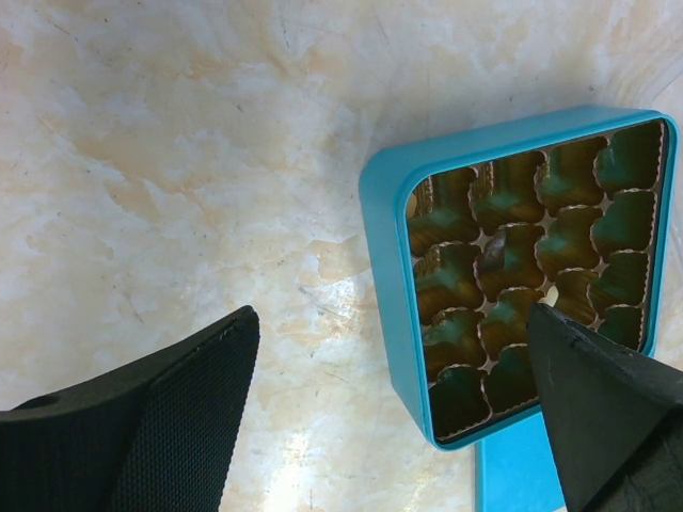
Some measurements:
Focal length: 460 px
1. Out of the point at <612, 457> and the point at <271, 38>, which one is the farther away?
The point at <271, 38>
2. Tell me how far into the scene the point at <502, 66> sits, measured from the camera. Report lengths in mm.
267mm
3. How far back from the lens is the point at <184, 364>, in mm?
100mm
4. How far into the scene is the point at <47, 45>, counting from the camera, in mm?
209mm
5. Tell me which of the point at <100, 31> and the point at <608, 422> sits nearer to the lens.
The point at <608, 422>
